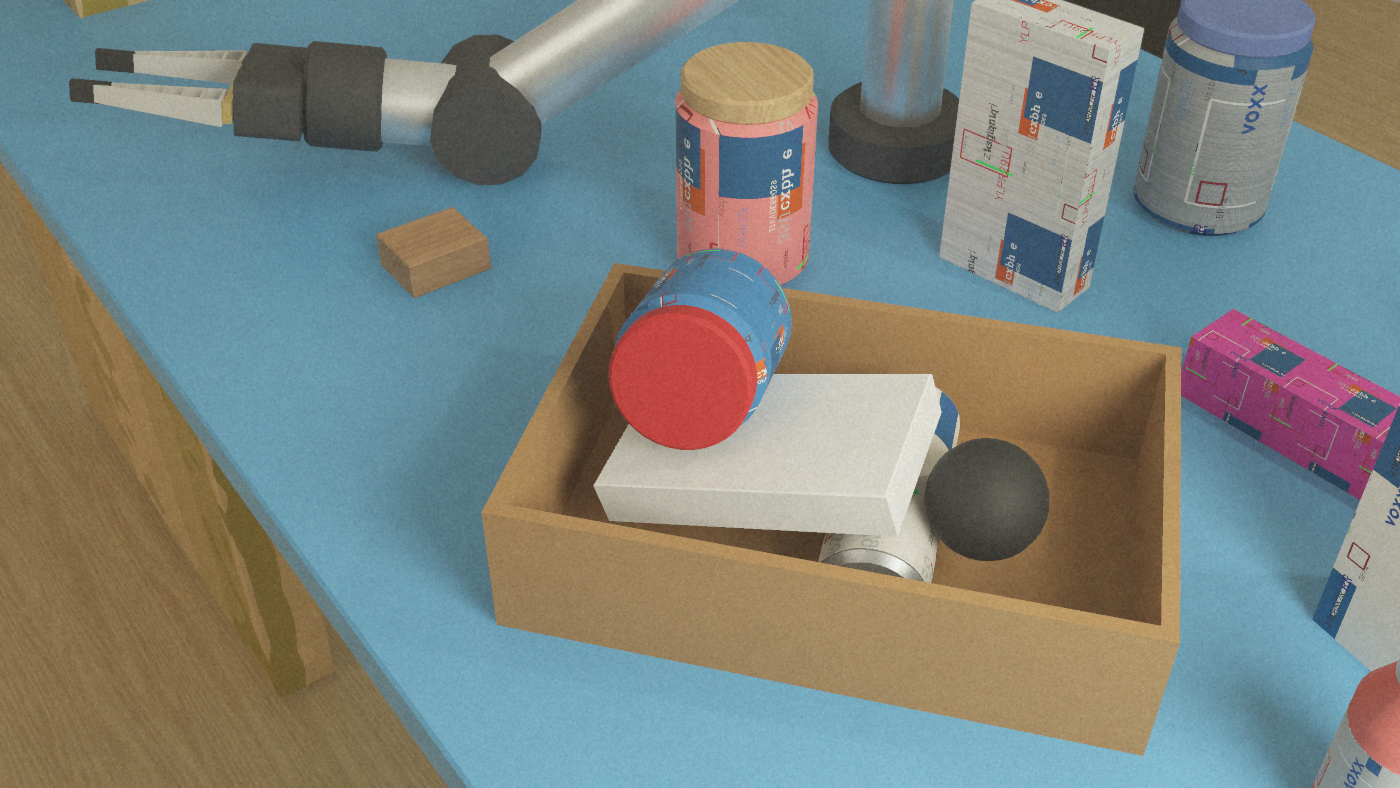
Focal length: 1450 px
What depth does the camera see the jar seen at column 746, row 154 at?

about 32.5 inches

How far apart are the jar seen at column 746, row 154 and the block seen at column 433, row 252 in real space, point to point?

about 8.1 inches

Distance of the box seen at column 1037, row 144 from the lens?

about 32.6 inches

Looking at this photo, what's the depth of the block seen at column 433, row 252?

about 34.9 inches

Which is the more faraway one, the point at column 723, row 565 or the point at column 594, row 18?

the point at column 594, row 18

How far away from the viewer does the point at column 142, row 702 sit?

about 69.3 inches

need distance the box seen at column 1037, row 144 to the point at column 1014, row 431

about 6.7 inches

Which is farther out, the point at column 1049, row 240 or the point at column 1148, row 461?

the point at column 1049, row 240

